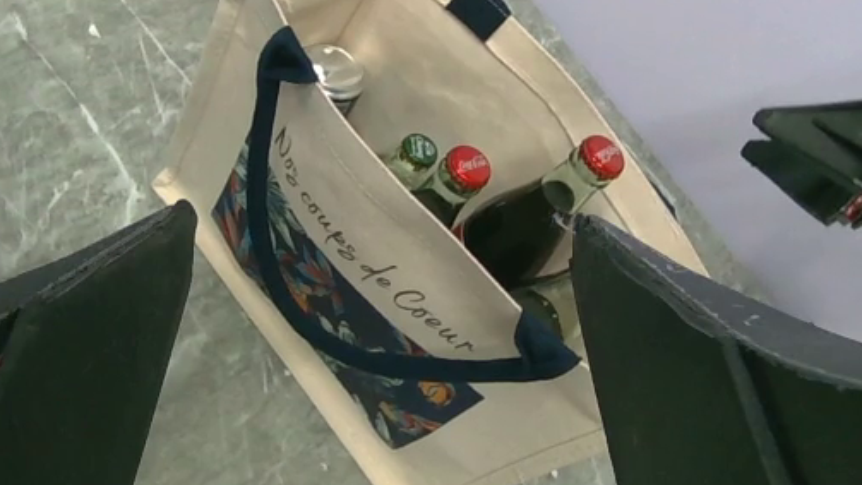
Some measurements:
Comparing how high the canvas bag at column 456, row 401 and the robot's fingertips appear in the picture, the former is lower.
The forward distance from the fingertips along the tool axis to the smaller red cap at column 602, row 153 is 6 in.
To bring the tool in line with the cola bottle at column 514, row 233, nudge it right.
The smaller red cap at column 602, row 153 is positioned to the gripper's right.
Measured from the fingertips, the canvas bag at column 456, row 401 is 12 in away.
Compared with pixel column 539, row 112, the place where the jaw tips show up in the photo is lower.
